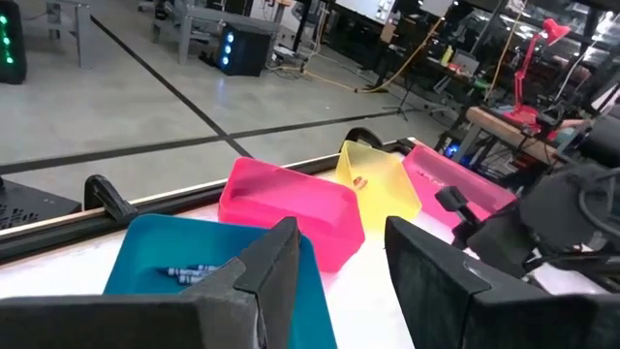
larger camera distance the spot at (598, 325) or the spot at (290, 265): the spot at (290, 265)
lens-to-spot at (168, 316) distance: 3.5 cm
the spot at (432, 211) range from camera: 64.1 cm
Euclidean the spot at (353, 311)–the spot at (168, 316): 38.1 cm
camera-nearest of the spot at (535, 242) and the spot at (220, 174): the spot at (535, 242)
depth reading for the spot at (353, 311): 38.0 cm
